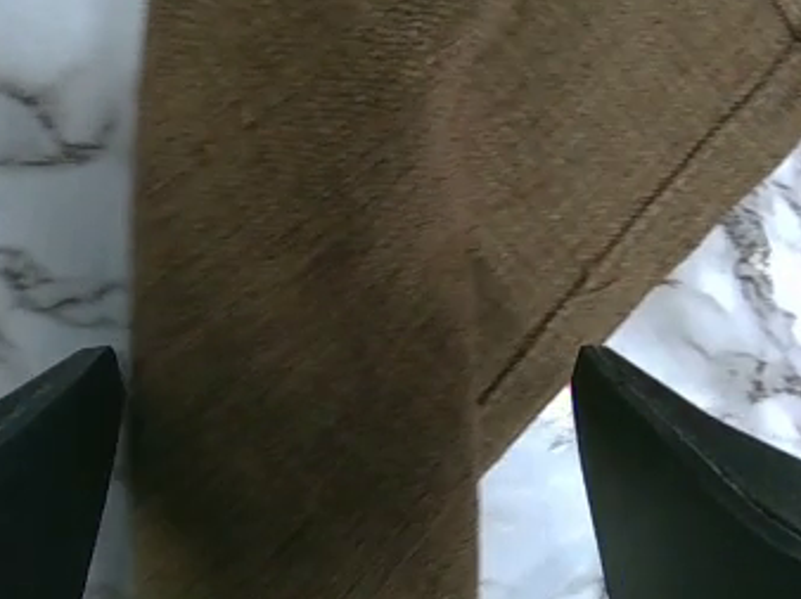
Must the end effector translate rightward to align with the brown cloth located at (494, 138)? yes
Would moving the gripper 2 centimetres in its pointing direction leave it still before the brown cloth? yes
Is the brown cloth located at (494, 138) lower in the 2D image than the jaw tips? no
